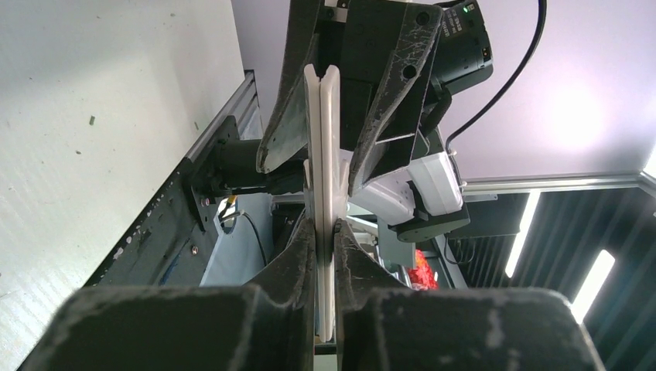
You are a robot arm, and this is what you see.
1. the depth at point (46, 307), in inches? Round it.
7
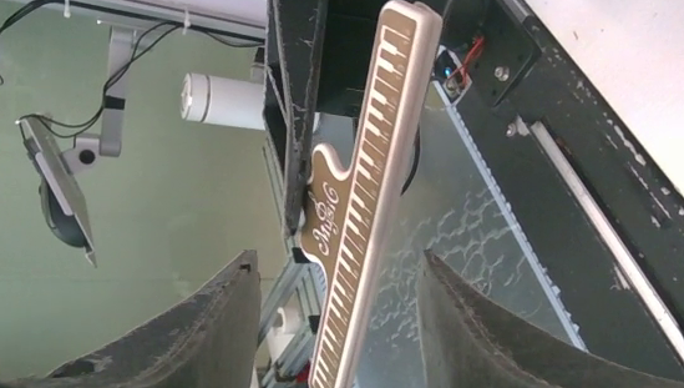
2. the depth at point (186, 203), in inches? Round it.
41
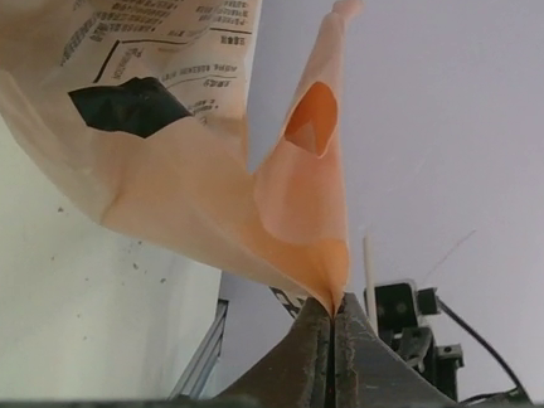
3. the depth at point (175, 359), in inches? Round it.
19
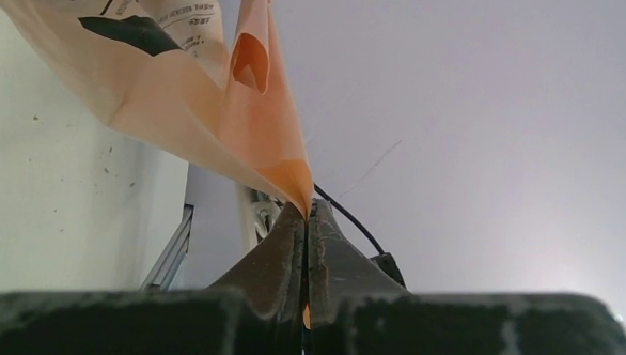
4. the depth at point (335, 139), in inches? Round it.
28
